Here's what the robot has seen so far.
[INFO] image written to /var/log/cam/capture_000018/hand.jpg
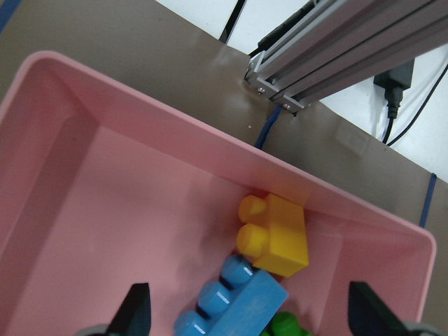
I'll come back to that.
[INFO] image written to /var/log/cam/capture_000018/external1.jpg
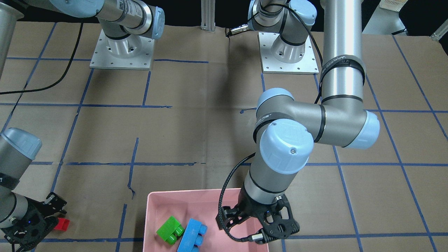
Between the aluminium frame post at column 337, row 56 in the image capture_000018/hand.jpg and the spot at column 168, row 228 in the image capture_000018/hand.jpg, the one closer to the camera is the aluminium frame post at column 337, row 56 in the image capture_000018/hand.jpg.
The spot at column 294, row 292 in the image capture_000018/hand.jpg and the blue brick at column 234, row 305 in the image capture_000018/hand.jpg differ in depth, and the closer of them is the blue brick at column 234, row 305 in the image capture_000018/hand.jpg.
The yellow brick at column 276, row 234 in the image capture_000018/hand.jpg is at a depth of 293 millimetres.
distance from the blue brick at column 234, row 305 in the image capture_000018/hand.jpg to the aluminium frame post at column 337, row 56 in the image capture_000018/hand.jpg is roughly 230 millimetres
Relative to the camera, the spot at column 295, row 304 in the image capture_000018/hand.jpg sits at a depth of 357 millimetres.
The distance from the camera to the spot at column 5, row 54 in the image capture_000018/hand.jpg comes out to 273 millimetres.
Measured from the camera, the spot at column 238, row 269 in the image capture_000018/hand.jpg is 301 millimetres away.
